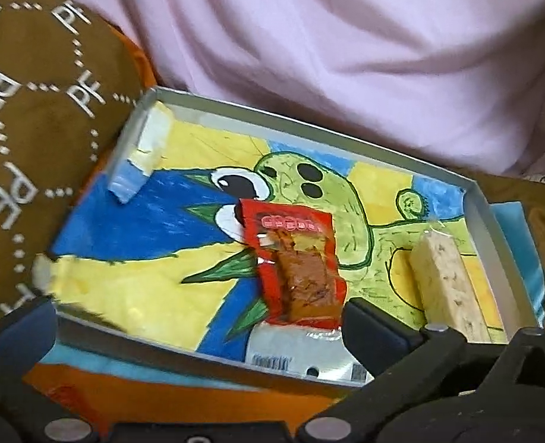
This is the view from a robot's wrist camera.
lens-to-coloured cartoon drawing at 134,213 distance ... 30.6 centimetres.
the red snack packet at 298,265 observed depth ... 29.9 centimetres.
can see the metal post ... No.
